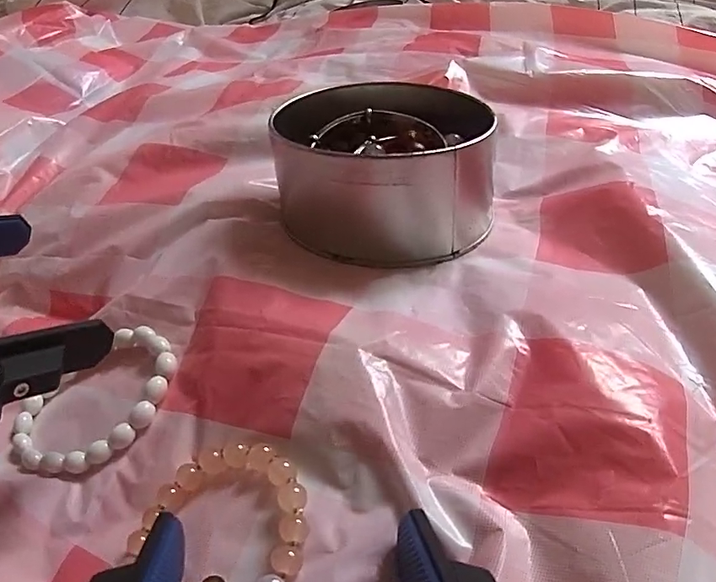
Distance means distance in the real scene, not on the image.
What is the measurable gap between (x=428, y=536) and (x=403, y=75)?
0.31 meters

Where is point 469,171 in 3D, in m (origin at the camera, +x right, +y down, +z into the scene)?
(0.043, -0.047, 0.195)

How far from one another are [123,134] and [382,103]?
191 mm

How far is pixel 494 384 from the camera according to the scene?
14.4cm

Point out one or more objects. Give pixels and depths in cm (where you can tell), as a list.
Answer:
- round metal tin (381, 204): 19.4 cm
- white bead bracelet (87, 457)
- peach bead bracelet (238, 457)

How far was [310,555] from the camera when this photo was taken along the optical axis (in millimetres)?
115

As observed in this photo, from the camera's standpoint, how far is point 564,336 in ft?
0.51

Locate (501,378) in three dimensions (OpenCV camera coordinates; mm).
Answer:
(42, 24, 145)

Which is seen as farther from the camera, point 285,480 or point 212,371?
point 212,371

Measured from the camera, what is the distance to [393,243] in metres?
0.20

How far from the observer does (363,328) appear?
0.16 metres

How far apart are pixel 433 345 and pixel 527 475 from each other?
50mm

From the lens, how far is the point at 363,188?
0.19 m

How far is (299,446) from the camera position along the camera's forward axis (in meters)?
0.14

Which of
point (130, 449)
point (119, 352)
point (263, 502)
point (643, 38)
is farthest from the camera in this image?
point (643, 38)

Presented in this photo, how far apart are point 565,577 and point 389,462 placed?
54 millimetres

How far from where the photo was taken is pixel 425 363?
0.15m

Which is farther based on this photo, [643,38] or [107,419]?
[643,38]
